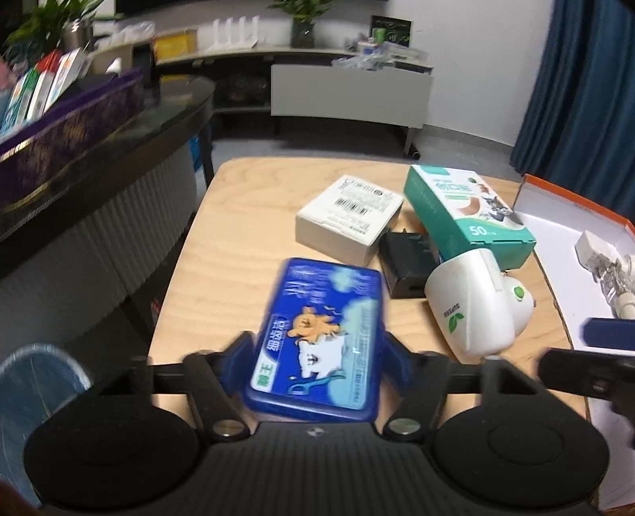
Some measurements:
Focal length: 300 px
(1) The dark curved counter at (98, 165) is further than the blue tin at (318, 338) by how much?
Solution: about 2.6 in
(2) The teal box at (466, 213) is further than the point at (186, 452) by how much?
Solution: about 5.6 in
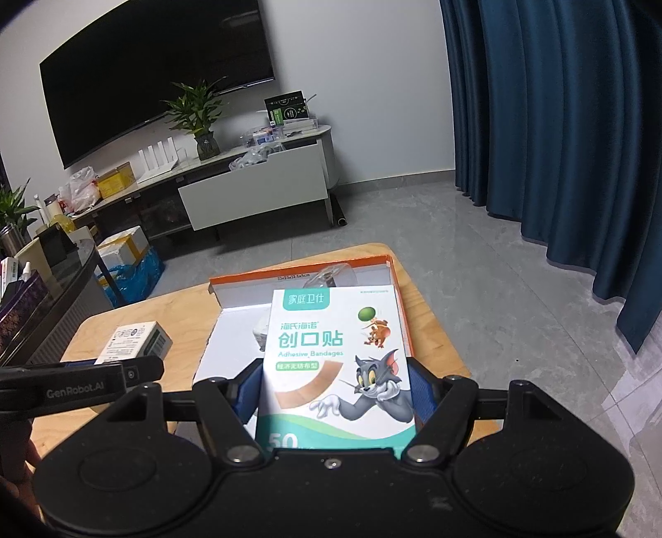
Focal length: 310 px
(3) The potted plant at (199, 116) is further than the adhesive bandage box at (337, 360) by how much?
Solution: about 39.7 in
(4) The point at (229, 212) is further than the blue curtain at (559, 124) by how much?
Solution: about 19.4 in
